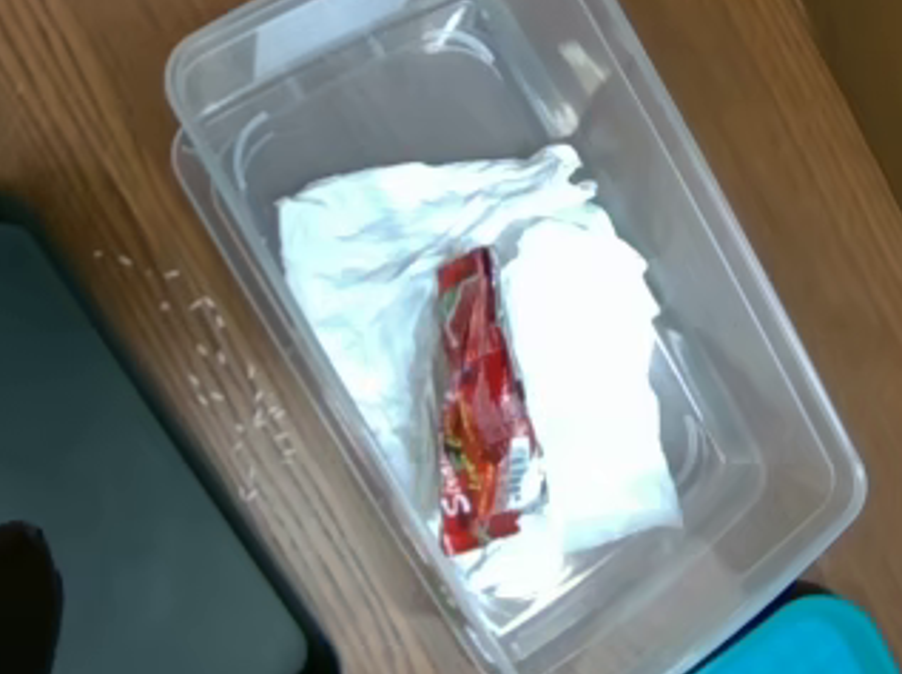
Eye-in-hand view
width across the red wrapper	0.037 m
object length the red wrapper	0.130 m
